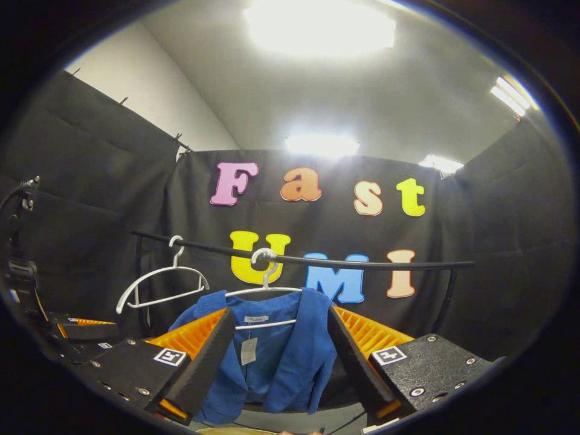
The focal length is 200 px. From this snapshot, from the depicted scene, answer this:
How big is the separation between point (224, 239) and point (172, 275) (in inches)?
15.15

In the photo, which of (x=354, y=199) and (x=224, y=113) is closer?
(x=354, y=199)

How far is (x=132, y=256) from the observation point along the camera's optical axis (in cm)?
81.8

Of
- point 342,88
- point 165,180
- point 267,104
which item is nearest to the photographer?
point 165,180

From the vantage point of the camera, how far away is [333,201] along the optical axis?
41.23 inches

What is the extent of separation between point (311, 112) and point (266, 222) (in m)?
2.121

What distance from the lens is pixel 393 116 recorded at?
6.607 feet

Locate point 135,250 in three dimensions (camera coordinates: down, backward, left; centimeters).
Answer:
(21.0, -83.3, 89.0)

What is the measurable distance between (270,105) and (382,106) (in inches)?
58.15

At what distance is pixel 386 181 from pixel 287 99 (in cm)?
187.3

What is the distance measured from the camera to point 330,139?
284.9 cm

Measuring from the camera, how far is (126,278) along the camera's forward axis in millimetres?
771

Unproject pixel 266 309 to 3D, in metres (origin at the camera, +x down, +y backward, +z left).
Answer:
(0.232, -0.385, 0.050)

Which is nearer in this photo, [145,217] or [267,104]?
[145,217]

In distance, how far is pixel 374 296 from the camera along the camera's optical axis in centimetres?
86.3

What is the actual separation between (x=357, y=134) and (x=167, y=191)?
272.7 cm

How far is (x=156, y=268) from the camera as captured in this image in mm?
852

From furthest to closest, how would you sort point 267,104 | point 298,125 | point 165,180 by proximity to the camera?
1. point 298,125
2. point 267,104
3. point 165,180

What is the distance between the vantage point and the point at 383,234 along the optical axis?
0.971m

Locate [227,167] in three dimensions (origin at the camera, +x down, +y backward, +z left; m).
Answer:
(-0.353, -1.119, 0.385)

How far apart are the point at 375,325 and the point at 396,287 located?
38.42 inches

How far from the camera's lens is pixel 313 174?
1.102 meters
